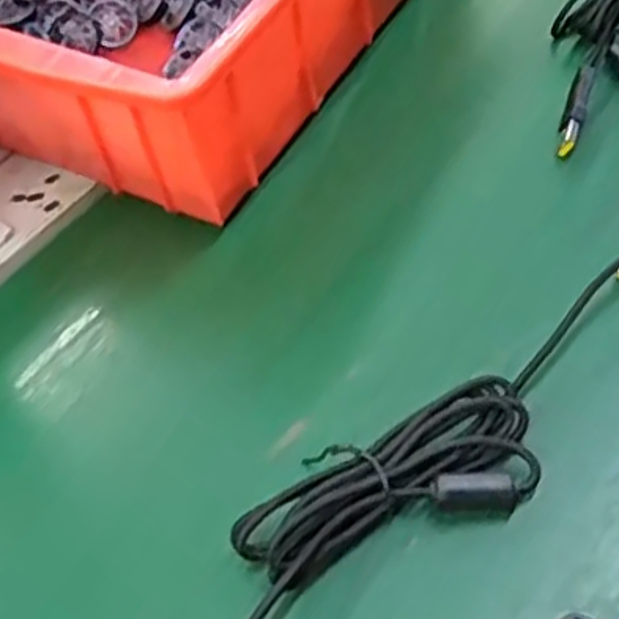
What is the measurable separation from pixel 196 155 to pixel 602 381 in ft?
0.571

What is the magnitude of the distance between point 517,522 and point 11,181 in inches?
10.59

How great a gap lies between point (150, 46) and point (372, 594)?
30.2cm

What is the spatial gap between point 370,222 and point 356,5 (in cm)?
10.5

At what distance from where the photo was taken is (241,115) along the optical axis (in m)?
0.372

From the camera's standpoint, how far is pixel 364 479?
0.310 metres

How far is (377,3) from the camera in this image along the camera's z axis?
0.450 m

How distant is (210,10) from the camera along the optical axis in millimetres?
462

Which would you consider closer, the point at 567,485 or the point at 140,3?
the point at 567,485

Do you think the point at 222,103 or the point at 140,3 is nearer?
the point at 222,103

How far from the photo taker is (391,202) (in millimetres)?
431

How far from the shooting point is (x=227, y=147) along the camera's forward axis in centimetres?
37.1

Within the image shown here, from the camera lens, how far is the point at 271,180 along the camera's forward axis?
0.434m

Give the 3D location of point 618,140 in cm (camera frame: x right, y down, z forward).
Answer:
(13.9, -7.5, 40.4)

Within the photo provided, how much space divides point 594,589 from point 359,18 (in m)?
0.276

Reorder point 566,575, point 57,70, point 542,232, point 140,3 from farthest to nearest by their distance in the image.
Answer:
point 140,3, point 542,232, point 57,70, point 566,575

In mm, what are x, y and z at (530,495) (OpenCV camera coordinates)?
(73, 61, 313)

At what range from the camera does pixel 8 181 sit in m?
0.431

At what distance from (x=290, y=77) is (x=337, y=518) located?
19.3cm

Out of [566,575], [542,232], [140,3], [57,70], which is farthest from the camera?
[140,3]

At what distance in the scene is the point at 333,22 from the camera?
0.417 metres

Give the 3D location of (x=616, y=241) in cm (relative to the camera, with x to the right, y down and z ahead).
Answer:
(13.1, -2.9, 38.9)
